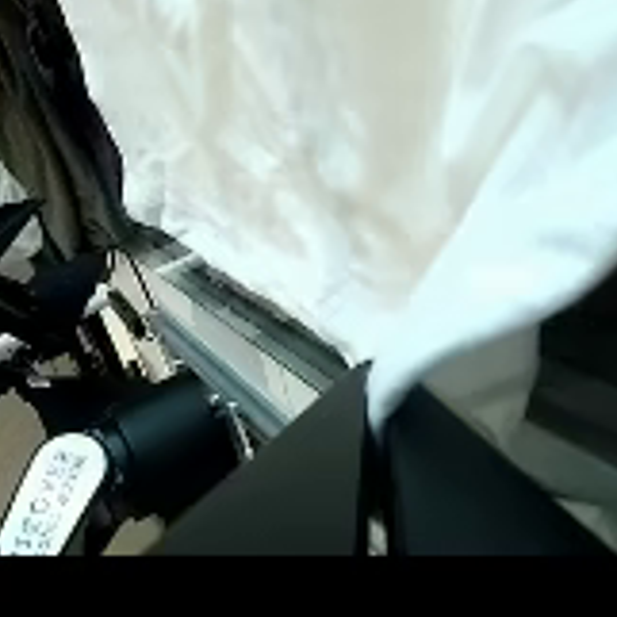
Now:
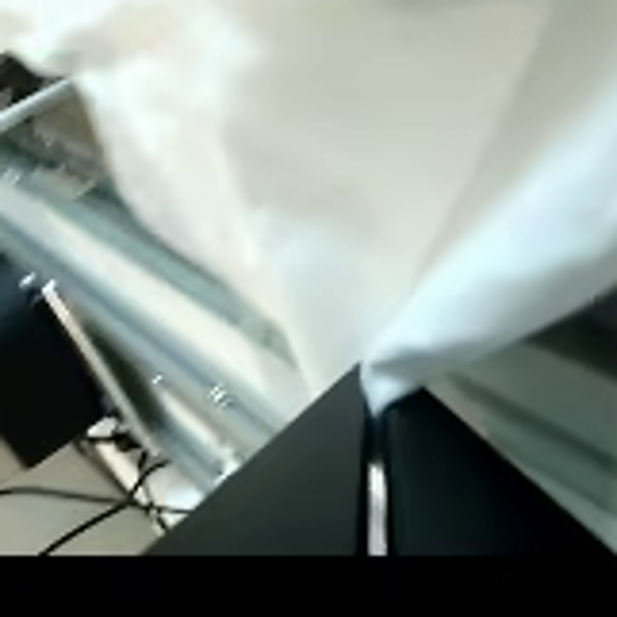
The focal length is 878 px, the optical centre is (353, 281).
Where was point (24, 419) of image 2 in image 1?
hidden
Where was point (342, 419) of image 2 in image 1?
on the gripper
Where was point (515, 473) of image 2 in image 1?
on the gripper
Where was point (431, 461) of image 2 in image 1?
on the gripper
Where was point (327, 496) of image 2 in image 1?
on the gripper
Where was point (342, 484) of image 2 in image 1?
on the gripper
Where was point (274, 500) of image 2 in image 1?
on the gripper
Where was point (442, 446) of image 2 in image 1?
on the gripper
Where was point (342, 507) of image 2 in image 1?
on the gripper
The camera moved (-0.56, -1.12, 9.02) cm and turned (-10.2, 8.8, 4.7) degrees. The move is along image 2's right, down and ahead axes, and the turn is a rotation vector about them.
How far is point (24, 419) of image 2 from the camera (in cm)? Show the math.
Match in image 1: hidden, so can't triangulate
Depth by eye ≈ 60.0 cm
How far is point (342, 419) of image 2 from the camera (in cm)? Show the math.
Match in image 1: it moves with the camera, so can't triangulate
Depth by eye ≈ 13.8 cm
